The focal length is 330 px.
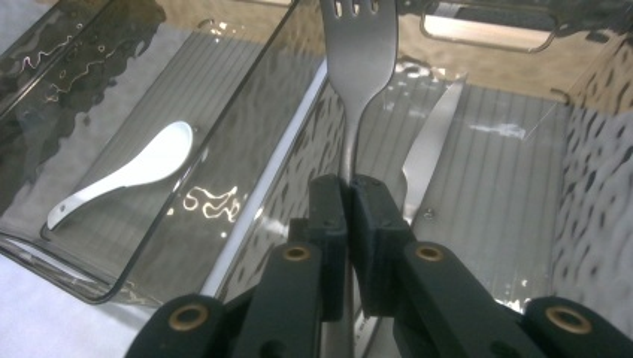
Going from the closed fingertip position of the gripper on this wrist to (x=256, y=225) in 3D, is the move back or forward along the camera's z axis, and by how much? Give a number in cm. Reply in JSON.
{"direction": "forward", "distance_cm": 4.0}

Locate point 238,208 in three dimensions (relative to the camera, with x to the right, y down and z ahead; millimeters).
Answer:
(-55, 20, 228)

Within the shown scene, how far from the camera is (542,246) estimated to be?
0.200 m

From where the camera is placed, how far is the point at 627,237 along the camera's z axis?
5.55 inches

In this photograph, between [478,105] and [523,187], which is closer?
[523,187]

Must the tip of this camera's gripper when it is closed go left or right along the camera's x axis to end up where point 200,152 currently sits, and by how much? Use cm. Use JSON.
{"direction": "left", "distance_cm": 7.0}

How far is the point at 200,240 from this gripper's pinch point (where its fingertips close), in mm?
120

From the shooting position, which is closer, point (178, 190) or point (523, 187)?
point (178, 190)

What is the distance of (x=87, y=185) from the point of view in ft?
0.883

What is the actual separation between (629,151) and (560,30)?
0.320 ft

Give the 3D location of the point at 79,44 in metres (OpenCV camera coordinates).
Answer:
(-0.178, -0.102, 0.242)

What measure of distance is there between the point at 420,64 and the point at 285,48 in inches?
4.64

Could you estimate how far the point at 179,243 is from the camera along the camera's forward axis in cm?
17.9

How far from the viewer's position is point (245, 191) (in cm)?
23.2

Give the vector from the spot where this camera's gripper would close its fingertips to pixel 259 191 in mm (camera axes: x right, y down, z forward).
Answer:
(-51, 3, 130)

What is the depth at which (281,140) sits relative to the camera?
0.848 ft

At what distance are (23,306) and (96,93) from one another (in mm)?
168

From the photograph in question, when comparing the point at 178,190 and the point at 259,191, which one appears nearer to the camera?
the point at 178,190

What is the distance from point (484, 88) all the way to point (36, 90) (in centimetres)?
33.1

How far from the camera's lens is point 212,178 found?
190mm

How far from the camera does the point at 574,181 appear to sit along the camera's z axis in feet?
0.655

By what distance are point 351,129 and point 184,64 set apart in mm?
284

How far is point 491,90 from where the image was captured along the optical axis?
0.255 meters

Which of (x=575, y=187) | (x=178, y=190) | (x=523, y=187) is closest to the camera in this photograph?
(x=178, y=190)

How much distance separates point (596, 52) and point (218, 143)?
0.812 feet

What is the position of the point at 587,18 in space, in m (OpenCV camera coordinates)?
(0.166, -0.098, 0.197)

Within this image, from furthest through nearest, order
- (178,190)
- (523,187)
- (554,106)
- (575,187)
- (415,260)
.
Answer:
(554,106), (523,187), (575,187), (178,190), (415,260)
